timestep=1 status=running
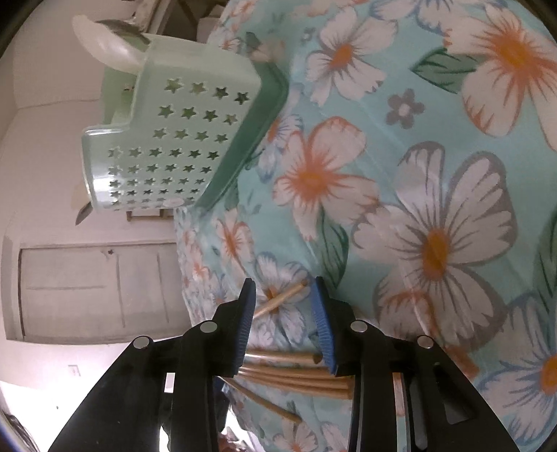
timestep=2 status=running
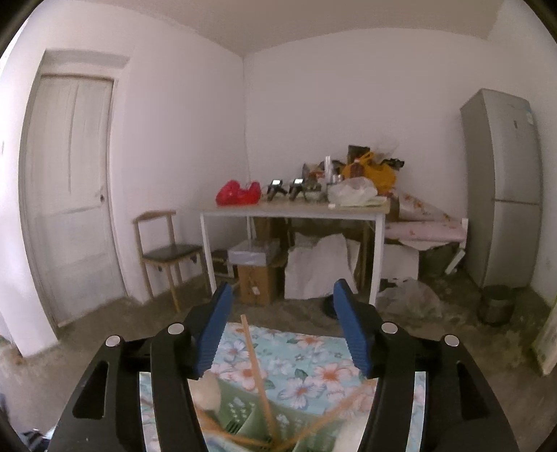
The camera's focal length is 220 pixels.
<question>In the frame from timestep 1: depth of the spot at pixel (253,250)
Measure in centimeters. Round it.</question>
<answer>about 17 centimeters</answer>
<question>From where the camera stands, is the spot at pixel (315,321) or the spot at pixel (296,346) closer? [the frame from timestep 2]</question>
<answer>the spot at pixel (296,346)</answer>
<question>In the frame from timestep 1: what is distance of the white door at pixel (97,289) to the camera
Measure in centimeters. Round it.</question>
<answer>about 134 centimeters</answer>
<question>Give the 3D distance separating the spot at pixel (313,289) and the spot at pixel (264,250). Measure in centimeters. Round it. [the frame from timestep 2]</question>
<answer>about 47 centimeters</answer>
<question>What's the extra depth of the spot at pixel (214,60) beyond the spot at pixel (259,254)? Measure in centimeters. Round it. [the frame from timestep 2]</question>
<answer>about 58 centimeters</answer>
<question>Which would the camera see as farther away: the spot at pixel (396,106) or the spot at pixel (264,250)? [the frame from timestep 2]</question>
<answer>the spot at pixel (396,106)</answer>
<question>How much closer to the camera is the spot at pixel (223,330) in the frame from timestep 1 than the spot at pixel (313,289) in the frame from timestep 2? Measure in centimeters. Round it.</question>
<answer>150 centimeters</answer>
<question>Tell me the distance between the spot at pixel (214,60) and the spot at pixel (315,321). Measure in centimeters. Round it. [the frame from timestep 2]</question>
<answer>about 288 centimeters</answer>
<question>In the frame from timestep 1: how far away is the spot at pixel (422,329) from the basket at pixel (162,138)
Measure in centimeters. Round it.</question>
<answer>about 19 centimeters</answer>
